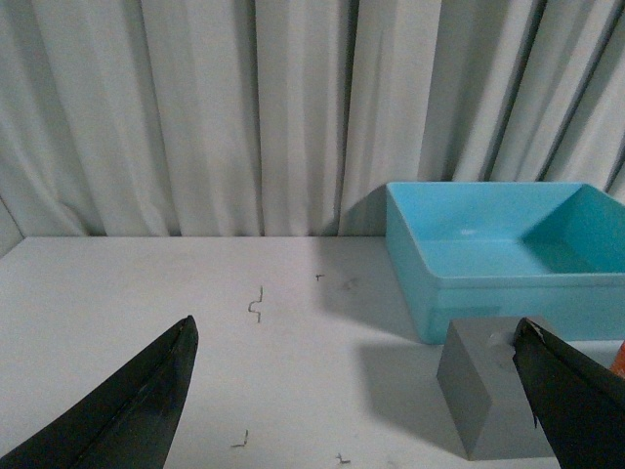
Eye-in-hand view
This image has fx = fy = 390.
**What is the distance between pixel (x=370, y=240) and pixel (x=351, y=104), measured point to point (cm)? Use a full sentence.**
From pixel (x=370, y=240) to pixel (x=351, y=104) it is 21.9 centimeters.

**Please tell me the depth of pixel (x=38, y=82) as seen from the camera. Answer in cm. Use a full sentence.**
The depth of pixel (x=38, y=82) is 50.1 centimeters.

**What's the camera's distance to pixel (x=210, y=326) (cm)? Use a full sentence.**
From the lens, pixel (x=210, y=326) is about 46.3 centimeters away.

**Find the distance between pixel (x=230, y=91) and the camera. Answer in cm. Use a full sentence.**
From where the picture was taken, pixel (x=230, y=91) is about 49.9 centimeters away.

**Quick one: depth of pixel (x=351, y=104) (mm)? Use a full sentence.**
The camera sees pixel (x=351, y=104) at a depth of 510 millimeters.

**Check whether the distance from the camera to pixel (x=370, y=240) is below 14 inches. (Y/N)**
N.

